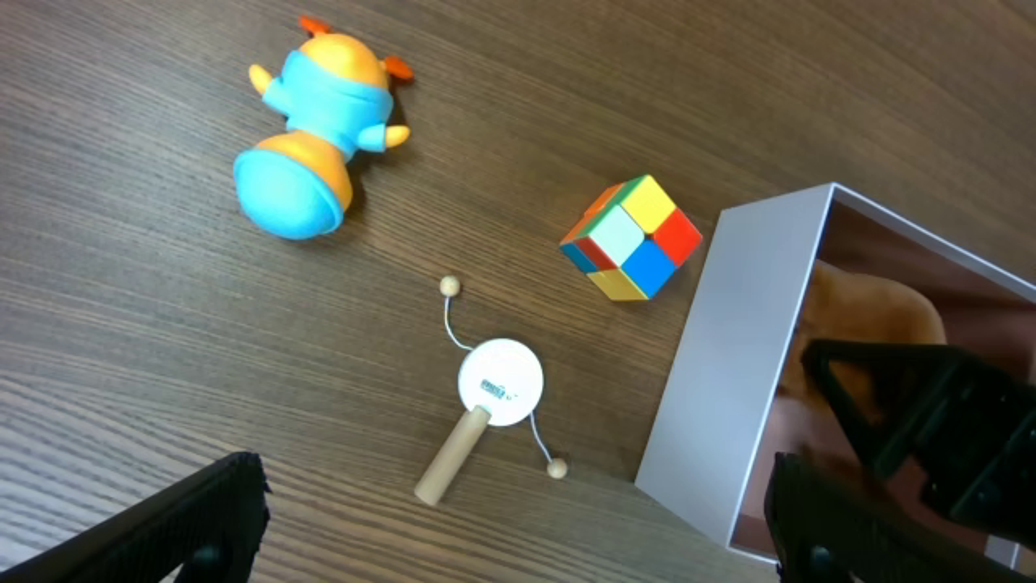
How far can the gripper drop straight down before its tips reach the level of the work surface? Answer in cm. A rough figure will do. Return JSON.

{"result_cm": 21}

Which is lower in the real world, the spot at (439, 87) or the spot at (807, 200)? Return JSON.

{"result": "spot at (439, 87)"}

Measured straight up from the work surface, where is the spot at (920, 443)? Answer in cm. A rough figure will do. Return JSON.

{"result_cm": 13}

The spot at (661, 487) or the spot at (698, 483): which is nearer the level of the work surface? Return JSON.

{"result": "spot at (661, 487)"}

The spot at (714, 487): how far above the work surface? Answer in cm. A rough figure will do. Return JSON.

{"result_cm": 7}

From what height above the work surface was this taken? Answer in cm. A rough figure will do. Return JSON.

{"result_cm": 31}

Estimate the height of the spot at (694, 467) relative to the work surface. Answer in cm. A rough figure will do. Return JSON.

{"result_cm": 5}

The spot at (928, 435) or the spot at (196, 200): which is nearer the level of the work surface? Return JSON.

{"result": "spot at (196, 200)"}

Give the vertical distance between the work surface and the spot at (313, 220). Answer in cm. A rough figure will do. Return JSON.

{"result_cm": 4}

